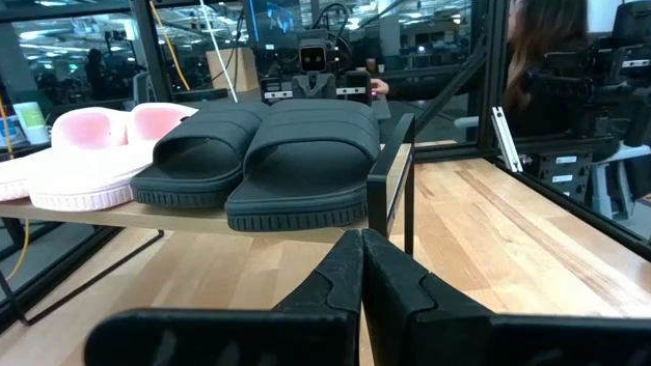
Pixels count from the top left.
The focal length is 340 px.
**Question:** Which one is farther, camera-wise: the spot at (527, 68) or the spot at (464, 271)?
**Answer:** spot at (527, 68)

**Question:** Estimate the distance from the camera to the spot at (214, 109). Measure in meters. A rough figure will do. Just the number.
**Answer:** 0.30

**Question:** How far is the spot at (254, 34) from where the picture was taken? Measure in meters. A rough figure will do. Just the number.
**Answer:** 1.00

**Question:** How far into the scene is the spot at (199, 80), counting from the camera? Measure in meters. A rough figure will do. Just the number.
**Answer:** 1.23

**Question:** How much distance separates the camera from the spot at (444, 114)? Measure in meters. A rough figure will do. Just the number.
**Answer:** 0.78

